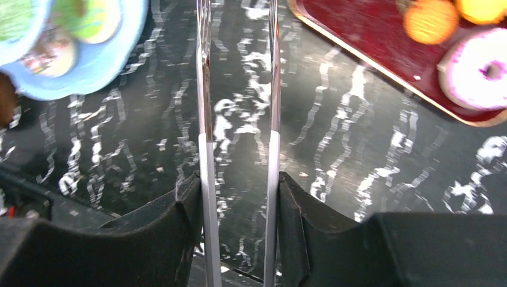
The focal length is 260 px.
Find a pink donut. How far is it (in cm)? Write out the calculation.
Position in the image: (472, 67)
Opposite edges: (472, 36), (472, 109)
Span in pixels = 109 - 36 = 73 px
True span: about 6.5 cm
Distance from the camera = focal length * true span / span in pixels = 260 * 6.5 / 73 = 23.2 cm
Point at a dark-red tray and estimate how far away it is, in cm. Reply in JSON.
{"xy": [362, 23], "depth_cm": 26.0}
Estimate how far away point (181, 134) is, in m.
0.329
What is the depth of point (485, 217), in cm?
3.4
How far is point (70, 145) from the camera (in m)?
0.366
